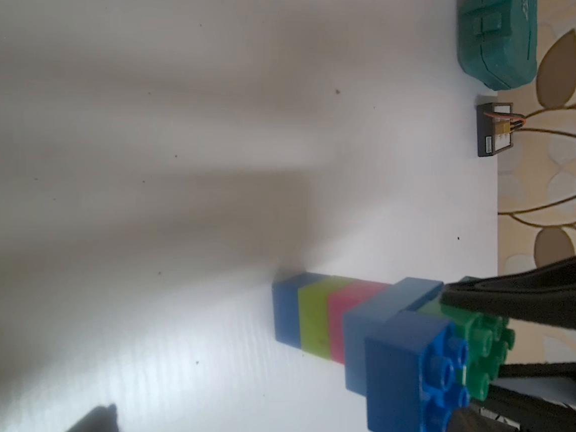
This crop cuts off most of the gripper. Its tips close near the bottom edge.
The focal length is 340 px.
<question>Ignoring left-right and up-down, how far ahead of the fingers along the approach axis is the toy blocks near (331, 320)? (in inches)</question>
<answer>2.5 in</answer>
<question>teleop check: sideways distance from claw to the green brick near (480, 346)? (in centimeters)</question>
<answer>right by 7.4 cm</answer>
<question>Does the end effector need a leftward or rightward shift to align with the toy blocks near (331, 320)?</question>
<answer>right</answer>
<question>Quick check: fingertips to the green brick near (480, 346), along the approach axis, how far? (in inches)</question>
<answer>1.3 in</answer>
